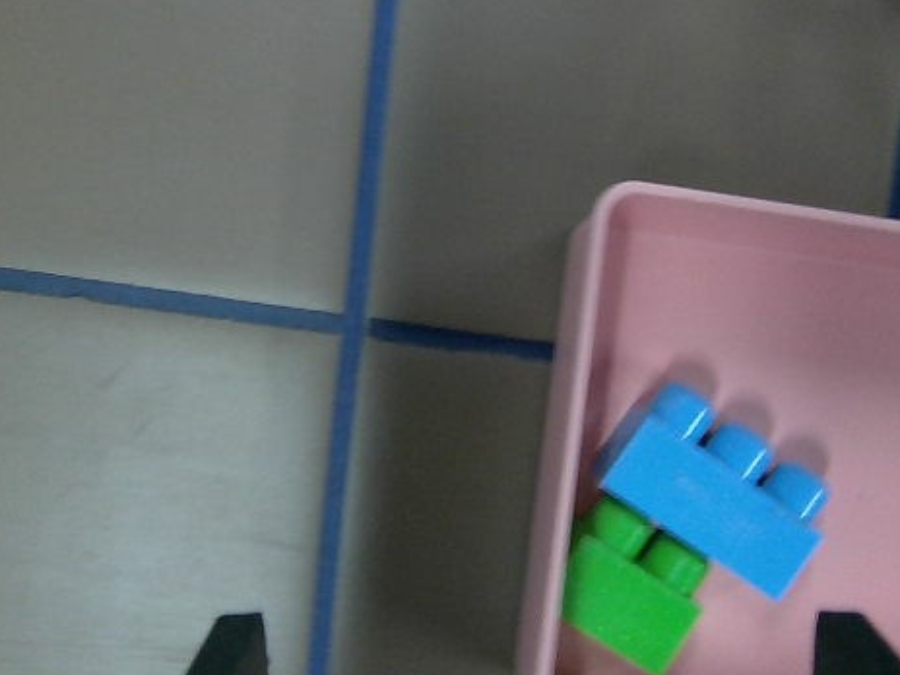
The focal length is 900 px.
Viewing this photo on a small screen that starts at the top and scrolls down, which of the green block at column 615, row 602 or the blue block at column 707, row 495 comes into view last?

the green block

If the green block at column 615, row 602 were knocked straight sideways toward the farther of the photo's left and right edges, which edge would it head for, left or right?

left

